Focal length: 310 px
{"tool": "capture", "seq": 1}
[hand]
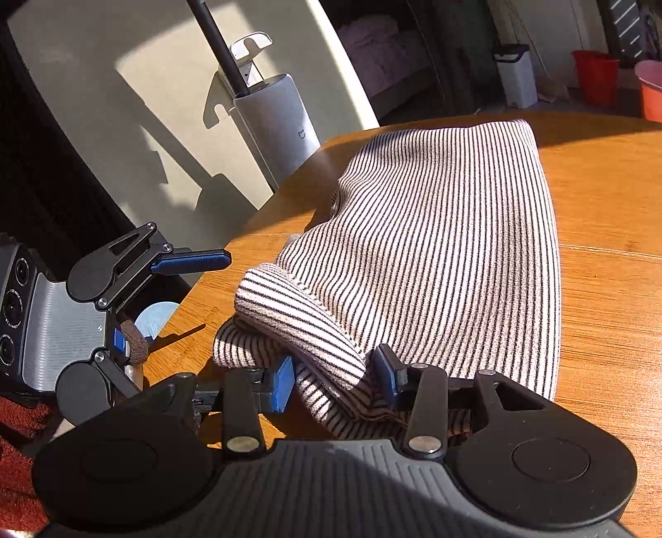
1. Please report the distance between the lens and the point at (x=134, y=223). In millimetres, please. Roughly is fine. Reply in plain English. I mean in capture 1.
The range from the camera to the point at (x=134, y=223) is 581 mm.
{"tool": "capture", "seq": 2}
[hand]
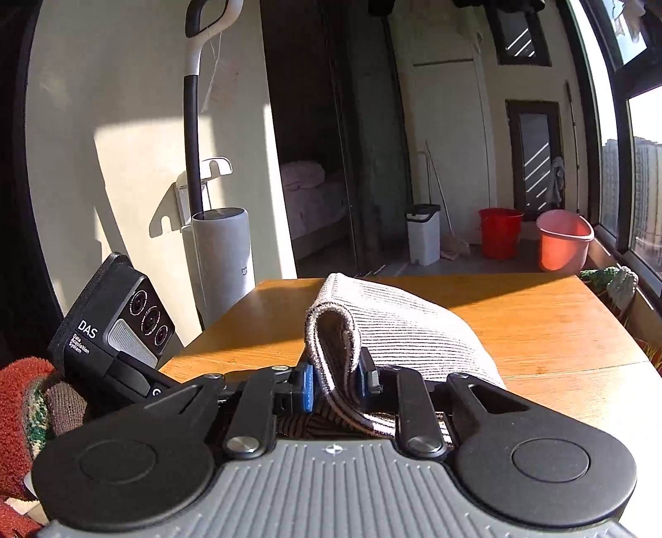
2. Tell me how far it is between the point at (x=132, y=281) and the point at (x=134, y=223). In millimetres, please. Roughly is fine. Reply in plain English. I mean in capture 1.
Measured in 3D, the distance from the point at (x=132, y=281) to the point at (x=134, y=223) is 500 mm.
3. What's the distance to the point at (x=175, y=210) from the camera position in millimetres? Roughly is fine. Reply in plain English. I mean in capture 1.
The point at (x=175, y=210) is at a depth of 642 mm.
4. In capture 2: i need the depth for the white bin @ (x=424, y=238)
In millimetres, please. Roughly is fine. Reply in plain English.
The range from the camera to the white bin @ (x=424, y=238) is 2006 mm.
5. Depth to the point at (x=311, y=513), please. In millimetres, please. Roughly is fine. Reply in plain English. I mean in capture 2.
Measured from the camera, the point at (x=311, y=513) is 43 mm away.
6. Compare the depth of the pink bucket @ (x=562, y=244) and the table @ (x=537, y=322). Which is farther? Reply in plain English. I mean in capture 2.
Of the pink bucket @ (x=562, y=244) and the table @ (x=537, y=322), the more distant from the viewpoint is the pink bucket.
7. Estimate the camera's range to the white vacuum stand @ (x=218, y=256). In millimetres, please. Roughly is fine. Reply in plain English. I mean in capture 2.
In camera coordinates, the white vacuum stand @ (x=218, y=256) has a depth of 523 mm.
